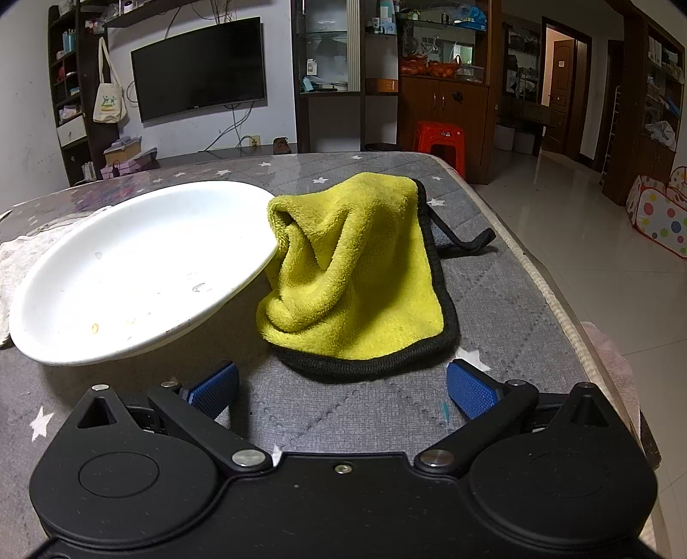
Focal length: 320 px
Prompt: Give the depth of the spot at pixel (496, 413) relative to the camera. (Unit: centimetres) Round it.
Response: 7 cm.

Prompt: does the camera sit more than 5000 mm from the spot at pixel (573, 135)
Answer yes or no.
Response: No.

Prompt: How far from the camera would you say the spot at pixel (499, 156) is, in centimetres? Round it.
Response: 304 cm.

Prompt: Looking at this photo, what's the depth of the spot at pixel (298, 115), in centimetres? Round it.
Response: 173 cm.

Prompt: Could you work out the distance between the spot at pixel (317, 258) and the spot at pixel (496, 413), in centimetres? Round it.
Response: 11 cm.

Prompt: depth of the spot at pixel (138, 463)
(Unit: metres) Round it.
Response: 0.05 m.

